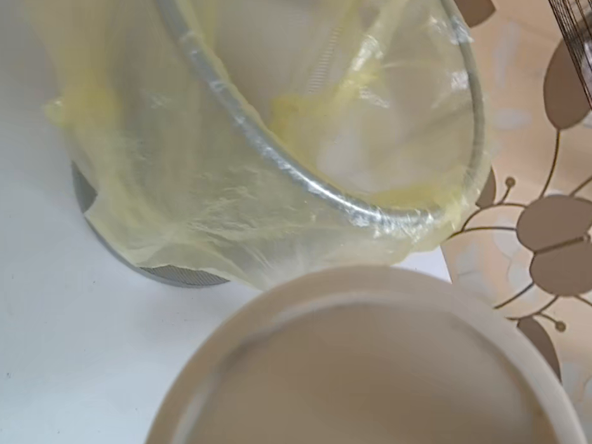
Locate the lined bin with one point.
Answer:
(261, 10)

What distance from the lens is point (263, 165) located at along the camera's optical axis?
197 millimetres

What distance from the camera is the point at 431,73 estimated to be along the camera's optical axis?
33.9 cm

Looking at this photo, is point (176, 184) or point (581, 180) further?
point (581, 180)

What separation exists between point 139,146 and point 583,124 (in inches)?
23.86

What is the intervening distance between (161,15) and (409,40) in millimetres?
228

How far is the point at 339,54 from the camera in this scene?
0.378 metres

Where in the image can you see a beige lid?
(355, 437)

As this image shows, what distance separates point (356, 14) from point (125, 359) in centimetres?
34.3

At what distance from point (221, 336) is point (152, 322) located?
1.196 ft

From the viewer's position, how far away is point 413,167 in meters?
0.332

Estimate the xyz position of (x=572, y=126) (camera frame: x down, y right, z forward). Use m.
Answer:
(-0.133, 0.412, 0.573)

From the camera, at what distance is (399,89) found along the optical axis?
35.8 centimetres

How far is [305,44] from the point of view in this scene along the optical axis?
403mm

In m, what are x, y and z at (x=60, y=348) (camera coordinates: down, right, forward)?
(0.094, -0.182, 0.376)

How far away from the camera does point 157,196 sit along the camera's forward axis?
9.35 inches

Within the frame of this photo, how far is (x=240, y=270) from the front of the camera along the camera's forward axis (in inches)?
10.73

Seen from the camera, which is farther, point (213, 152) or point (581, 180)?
point (581, 180)
